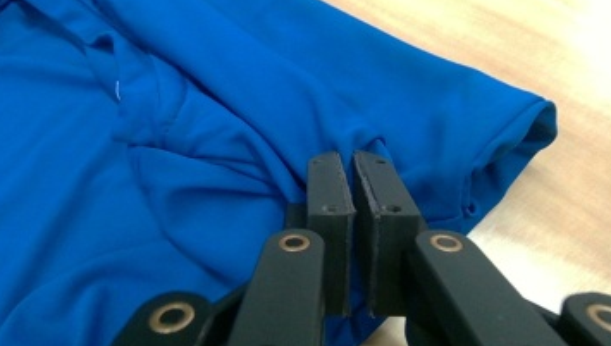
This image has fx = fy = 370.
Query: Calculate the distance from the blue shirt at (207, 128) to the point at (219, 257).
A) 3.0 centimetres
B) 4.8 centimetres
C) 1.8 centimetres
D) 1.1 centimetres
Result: B)
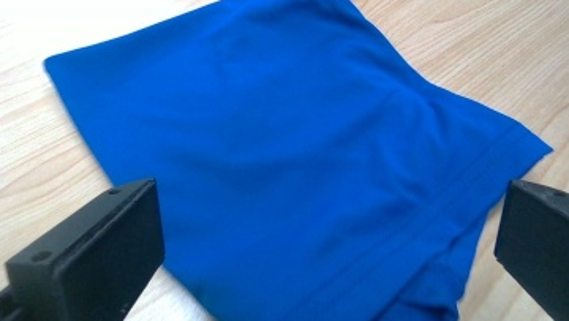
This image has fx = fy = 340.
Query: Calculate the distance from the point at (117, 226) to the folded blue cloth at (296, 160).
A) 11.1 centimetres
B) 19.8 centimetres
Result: A)
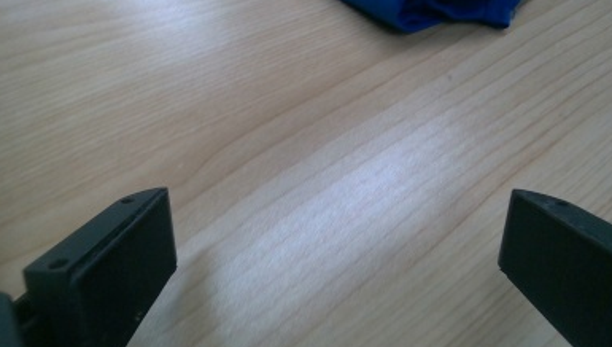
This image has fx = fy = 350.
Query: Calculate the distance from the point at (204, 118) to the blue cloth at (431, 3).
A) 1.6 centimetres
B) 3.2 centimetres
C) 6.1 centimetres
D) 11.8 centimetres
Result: D)
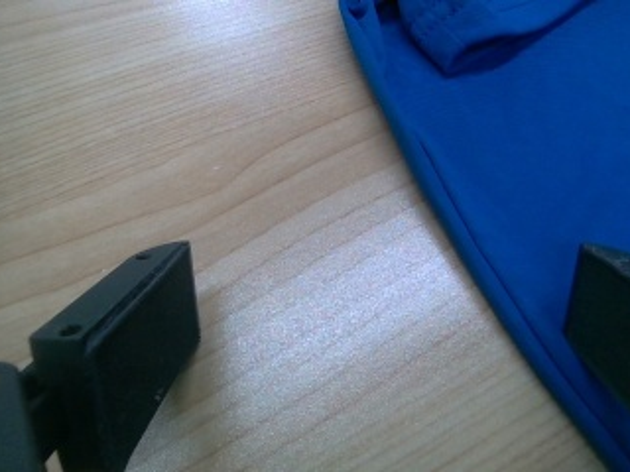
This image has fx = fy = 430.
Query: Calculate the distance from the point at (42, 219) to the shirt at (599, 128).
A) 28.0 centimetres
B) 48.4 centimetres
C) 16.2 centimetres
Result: C)
